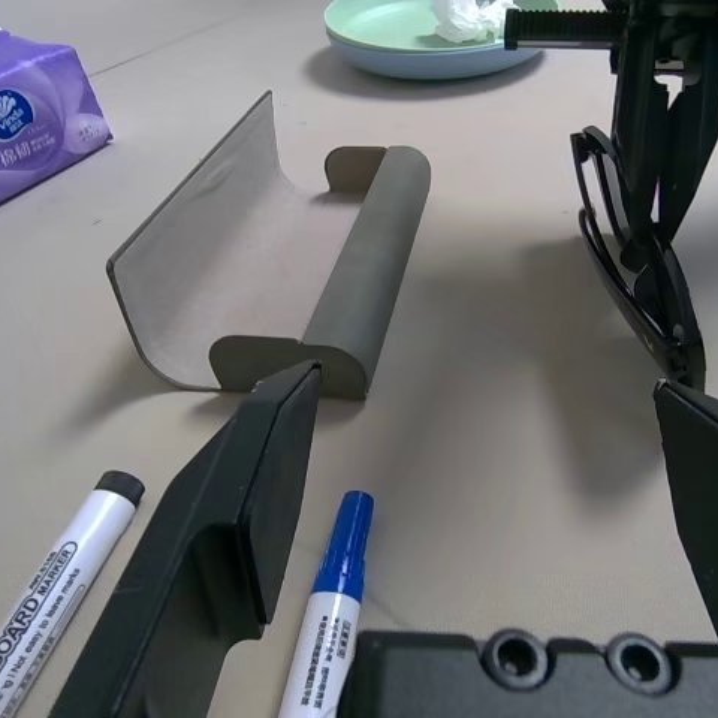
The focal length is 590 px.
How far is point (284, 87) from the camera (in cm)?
46.4
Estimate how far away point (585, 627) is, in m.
0.156
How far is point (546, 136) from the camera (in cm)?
37.3
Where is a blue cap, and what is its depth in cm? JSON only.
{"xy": [340, 575], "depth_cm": 15.9}
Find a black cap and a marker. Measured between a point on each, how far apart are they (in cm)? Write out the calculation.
Black cap: pixel (117, 482), depth ≈ 18.3 cm
Marker: pixel (0, 679), depth ≈ 14.3 cm
Offset across the image ≈ 4.1 cm
Depth offset = 18.3 - 14.3 = 4.0 cm
Distance = √(offset across the image² + depth offset²) = √(4.1² + 4.0²) = 5.7 cm
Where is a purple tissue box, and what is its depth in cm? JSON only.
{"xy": [30, 115], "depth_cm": 34.2}
